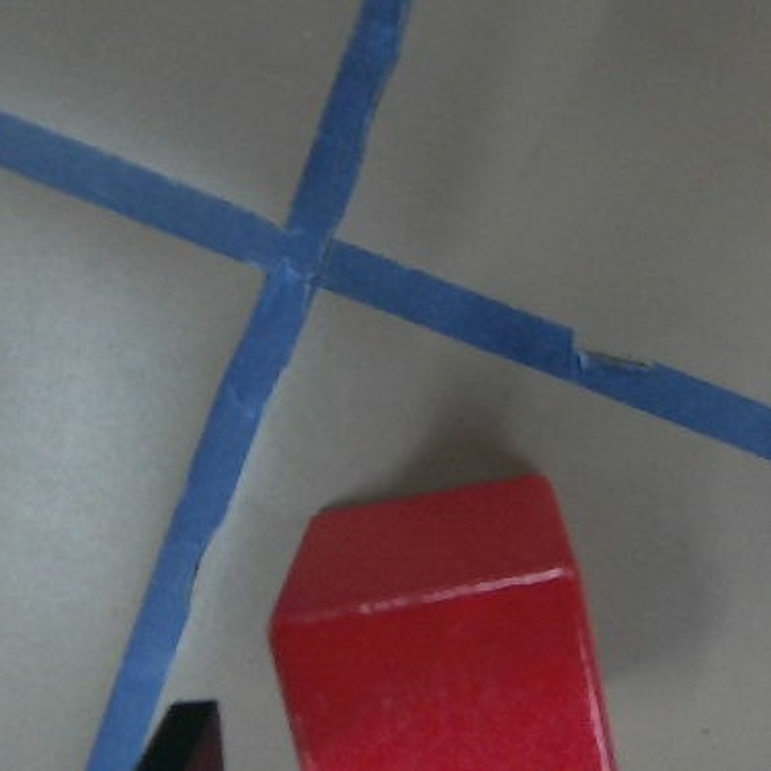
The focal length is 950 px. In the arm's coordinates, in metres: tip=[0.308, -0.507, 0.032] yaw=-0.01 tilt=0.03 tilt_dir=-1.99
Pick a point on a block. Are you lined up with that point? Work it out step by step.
Block: at (448, 694)
Going straight down, the gripper lands at: (505, 716)
Offset right in the picture ~ -0.009 m
Offset up in the picture ~ 0.010 m
Picture right, in the arm's axes = (cos(yaw), sin(yaw)) = (cos(-0.01), sin(-0.01)) = (1.000, -0.010)
Picture up, in the arm's axes = (-sin(yaw), cos(yaw)) = (0.010, 1.000)
Move = offset right * picture right + offset up * picture up = -0.009 * (1.000, -0.010) + 0.010 * (0.010, 1.000) = (-0.009, 0.010) m
New position = tip + move = (0.308, -0.507) + (-0.009, 0.010) = (0.299, -0.497) m
Length of the move = sqrt((-0.009)**2 + 0.010**2) = 0.013 m
Lined up (within 0.02 m)? 0.013 < 0.02, so yes
